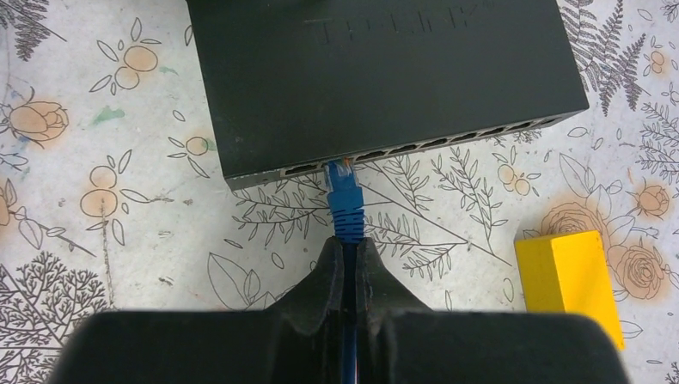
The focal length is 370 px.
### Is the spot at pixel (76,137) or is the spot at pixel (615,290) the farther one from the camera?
spot at pixel (615,290)

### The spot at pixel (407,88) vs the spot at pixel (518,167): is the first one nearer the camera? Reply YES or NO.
YES

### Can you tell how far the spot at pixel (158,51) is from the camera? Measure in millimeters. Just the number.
157

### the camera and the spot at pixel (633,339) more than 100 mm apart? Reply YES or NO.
YES

